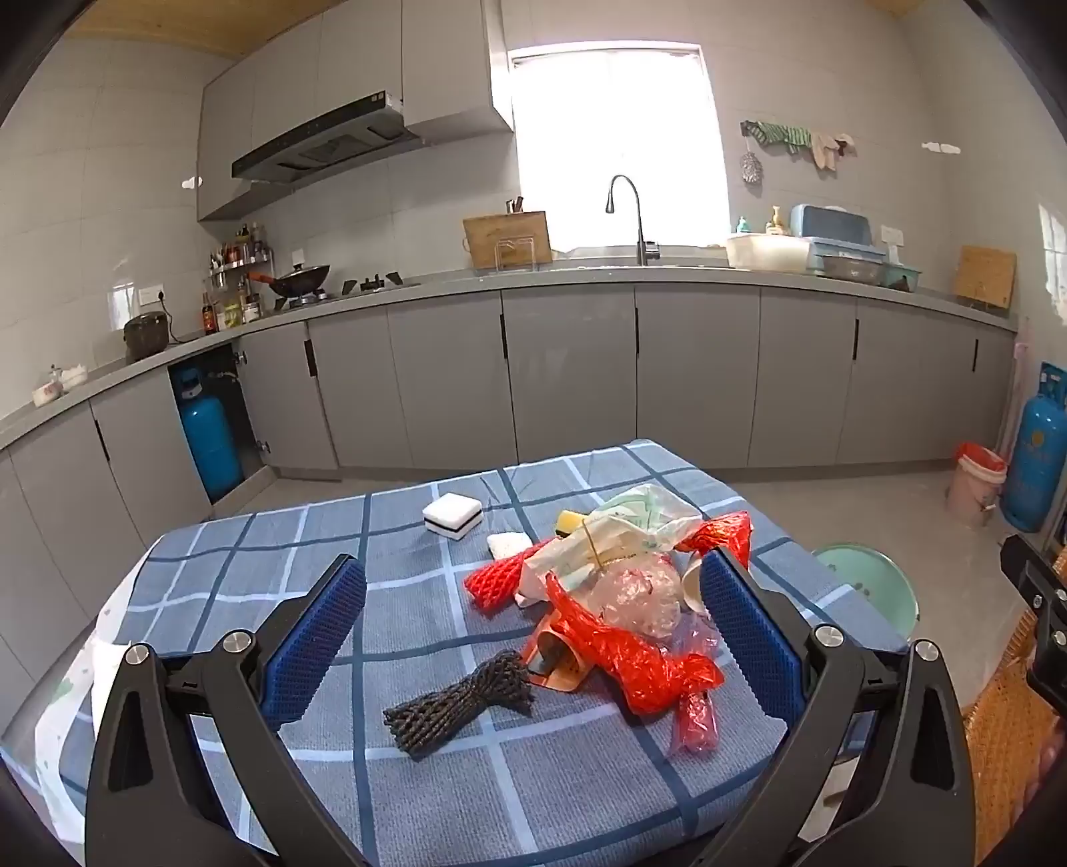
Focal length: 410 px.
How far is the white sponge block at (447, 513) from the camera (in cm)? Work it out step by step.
True span ≈ 6.6 cm
Opposite edges: (427, 506), (477, 524)
Span in the image = √((477 − 427)² + (524 − 506)²) = 53 px
Distance from the camera = focal length × true span ÷ span in the image = 410 × 6.6 ÷ 53 = 51.1 cm
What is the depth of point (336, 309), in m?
1.376
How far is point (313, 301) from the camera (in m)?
1.536
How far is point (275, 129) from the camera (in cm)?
128.8
